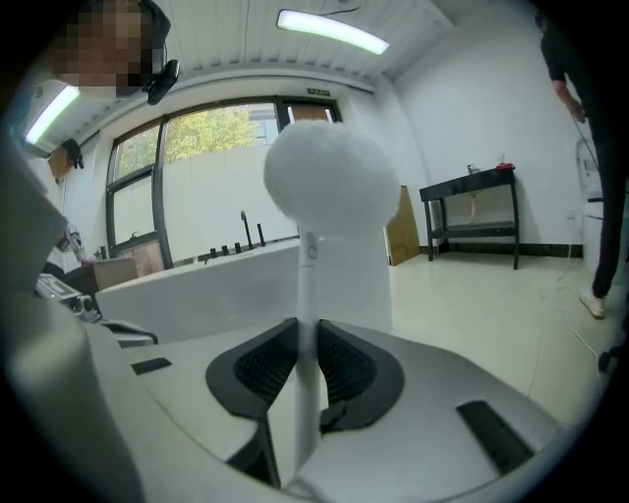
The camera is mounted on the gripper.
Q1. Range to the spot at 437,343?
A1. Roughly 48.1 centimetres

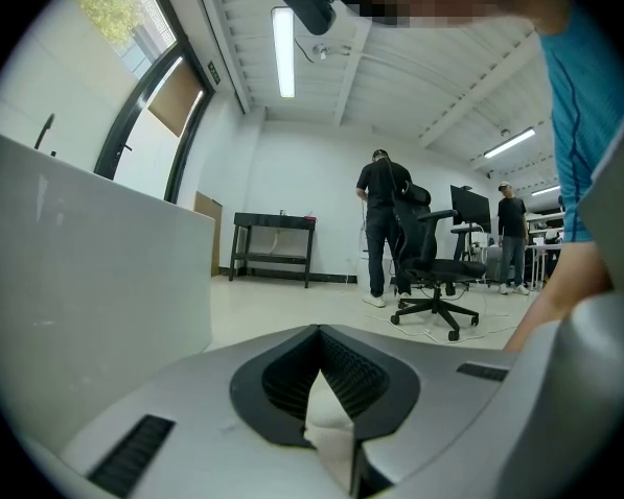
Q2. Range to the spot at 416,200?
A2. Roughly 116.6 centimetres

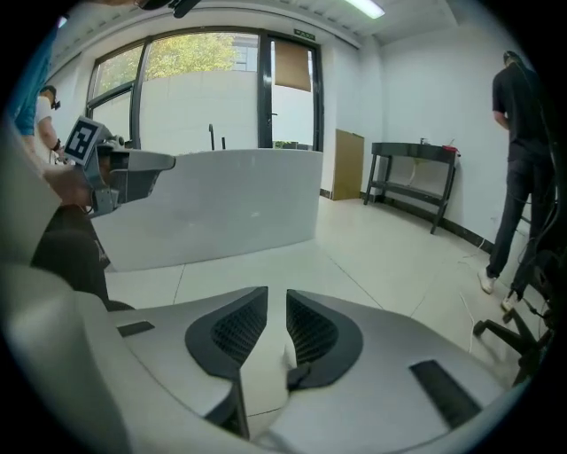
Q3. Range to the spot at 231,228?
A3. Roughly 66.8 centimetres

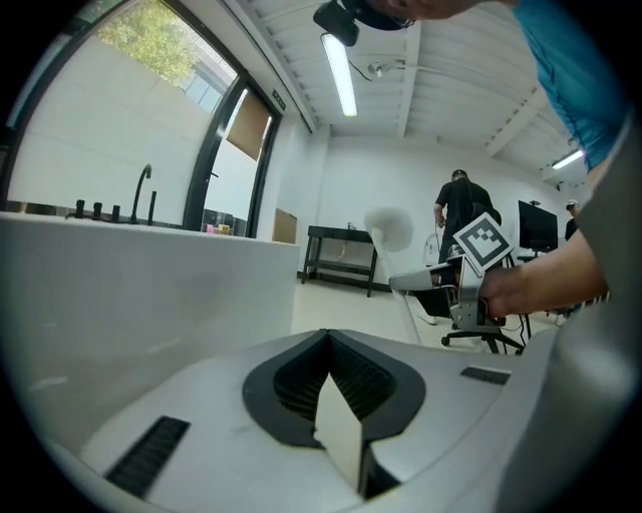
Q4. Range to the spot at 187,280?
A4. Roughly 27.7 centimetres

